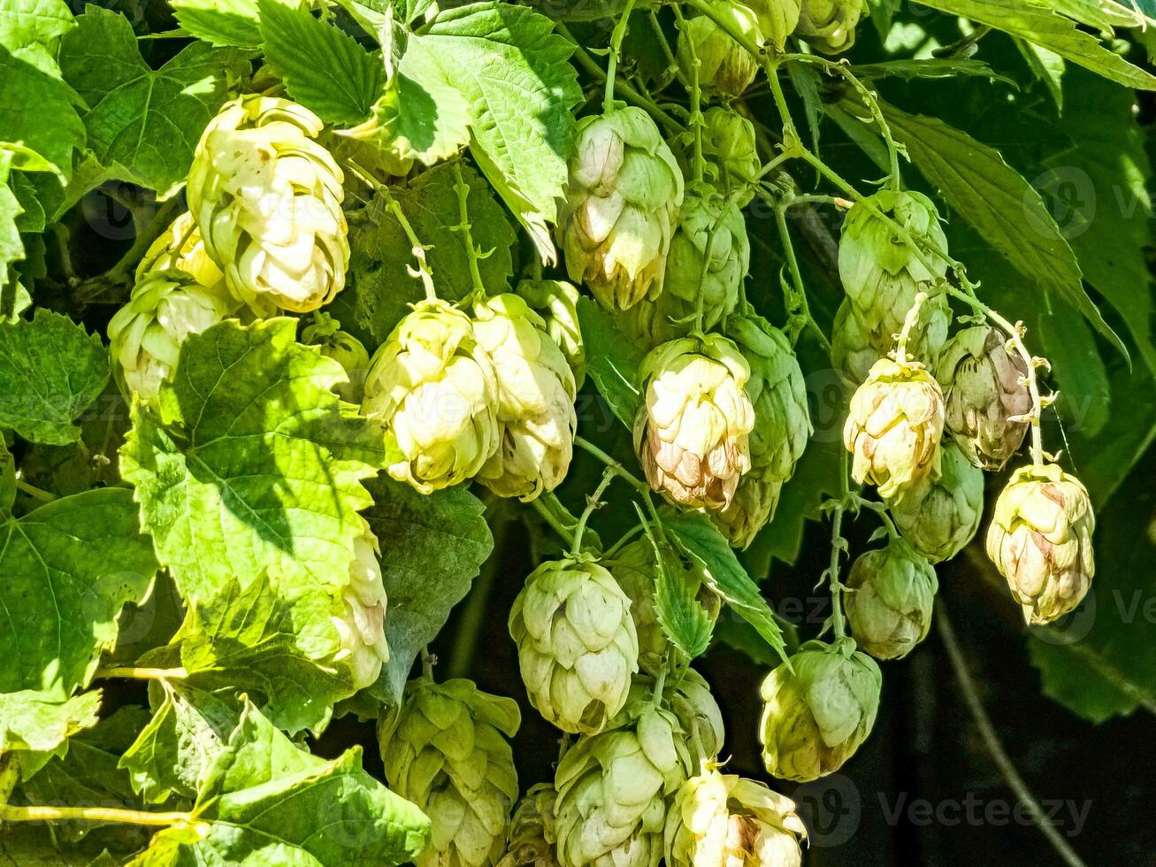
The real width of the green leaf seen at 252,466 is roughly six centimetres.
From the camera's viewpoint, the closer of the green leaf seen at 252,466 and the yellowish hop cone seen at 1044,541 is the green leaf.
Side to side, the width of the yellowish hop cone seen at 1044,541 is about two centimetres.
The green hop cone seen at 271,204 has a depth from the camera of thirty-four centimetres.
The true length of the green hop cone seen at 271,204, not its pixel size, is four centimetres.
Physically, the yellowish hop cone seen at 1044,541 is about three centimetres in length.
